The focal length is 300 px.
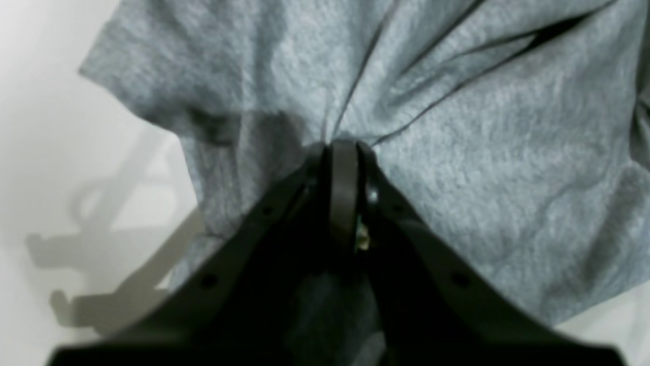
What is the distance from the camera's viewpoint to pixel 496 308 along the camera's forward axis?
2.19 inches

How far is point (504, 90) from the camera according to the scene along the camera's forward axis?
12.9 cm

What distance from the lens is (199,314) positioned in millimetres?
56

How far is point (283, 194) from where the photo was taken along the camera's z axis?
0.095 m

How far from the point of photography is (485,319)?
0.175 feet

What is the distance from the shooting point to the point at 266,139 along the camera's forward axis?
124 millimetres

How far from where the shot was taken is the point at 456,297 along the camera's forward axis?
0.058 meters

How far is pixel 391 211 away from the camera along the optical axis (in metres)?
0.088

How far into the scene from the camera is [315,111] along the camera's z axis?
123 mm
